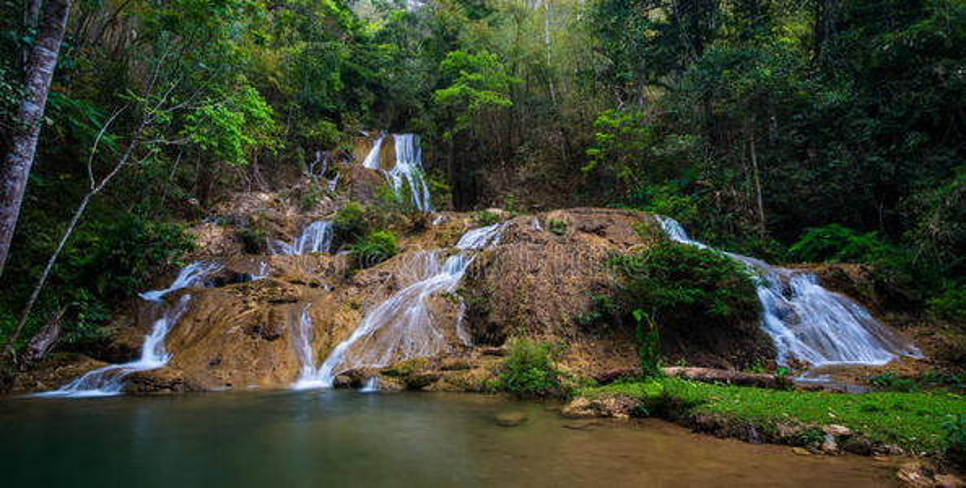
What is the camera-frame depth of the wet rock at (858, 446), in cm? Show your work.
Opposite edges: (844, 444), (873, 449)
Actual size across the view ≈ 22.0 cm
Size in the image = √((873 - 844)² + (449 - 444)²) = 29 px
Focal length ≈ 420 px
Depth = focal length × actual size / size in the image = 420 × 22.0 / 29 = 318.6 cm
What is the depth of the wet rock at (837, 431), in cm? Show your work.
Opposite edges: (821, 428), (853, 433)
Actual size across the view ≈ 25.5 cm
Size in the image = √((853 - 821)² + (433 - 428)²) = 32 px
Depth = focal length × actual size / size in the image = 420 × 25.5 / 32 = 334.7 cm
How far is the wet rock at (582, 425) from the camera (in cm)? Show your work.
Opposite edges: (562, 425), (601, 425)
Actual size across the view ≈ 39.8 cm
Size in the image = 601 - 562 = 39 px
Depth = focal length × actual size / size in the image = 420 × 39.8 / 39 = 428.6 cm
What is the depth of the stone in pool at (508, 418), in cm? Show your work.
Opposite edges: (494, 419), (527, 418)
Actual size across the view ≈ 36.5 cm
Size in the image = √((527 - 494)² + (419 - 418)²) = 33 px
Depth = focal length × actual size / size in the image = 420 × 36.5 / 33 = 464.5 cm
